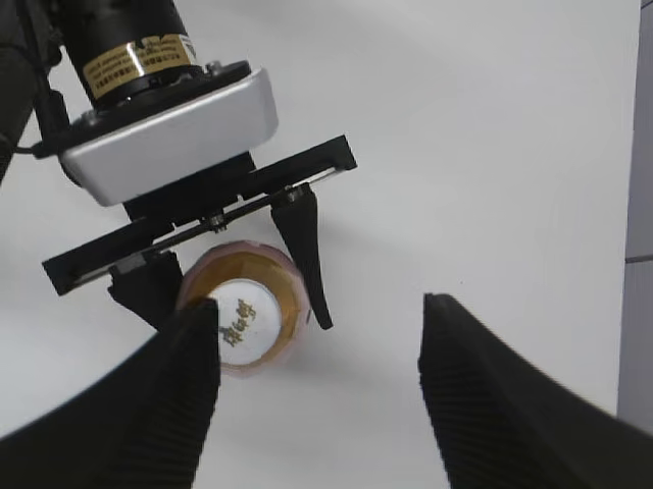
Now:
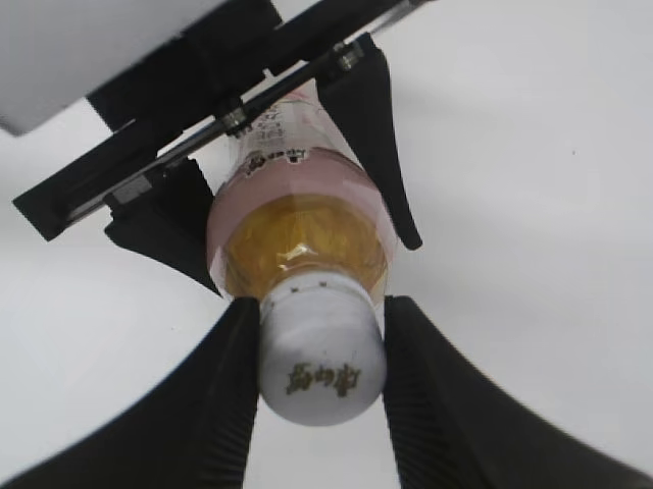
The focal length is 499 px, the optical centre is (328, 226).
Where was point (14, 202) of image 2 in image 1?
[43, 264]
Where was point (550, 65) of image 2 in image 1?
[438, 223]
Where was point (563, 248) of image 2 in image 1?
hidden
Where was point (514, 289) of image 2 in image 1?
[409, 394]
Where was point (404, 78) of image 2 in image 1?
[332, 219]
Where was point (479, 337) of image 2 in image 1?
[378, 434]
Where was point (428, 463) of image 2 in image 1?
on the gripper
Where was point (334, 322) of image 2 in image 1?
[267, 325]
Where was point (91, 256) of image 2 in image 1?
[57, 332]
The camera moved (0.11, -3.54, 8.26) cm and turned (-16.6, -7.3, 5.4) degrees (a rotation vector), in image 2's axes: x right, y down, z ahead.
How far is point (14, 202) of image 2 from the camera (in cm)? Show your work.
Same point in image 1: (43, 264)
Lens distortion: small
Corrected for the turn = (43, 264) rotated by (16.6, 7.3, -5.4) degrees = (117, 143)
Parallax in x = 117 - 14 = 103 px
Pixels from centre = 117 - 328 = -211 px
Depth = (focal length * move right - pixels from centre * move ahead) / parallax = (499 * 0.11 - (-211) * 8.26) / 103 = (54.89 - (-1742.86)) / 103 = 1797.75 / 103 = 17.5 cm
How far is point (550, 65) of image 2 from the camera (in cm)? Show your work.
Same point in image 1: (438, 223)
Lens distortion: small
Corrected for the turn = (438, 223) rotated by (16.6, 7.3, -5.4) degrees = (507, 56)
Parallax in x = 507 - 550 = -43 px
Pixels from centre = 507 - 328 = 179 px
Depth = (focal length * move right - pixels from centre * move ahead) / parallax = (499 * 0.11 - 179 * 8.26) / (-43) = (54.89 - 1478.54) / (-43) = -1423.65 / (-43) = 33.1 cm
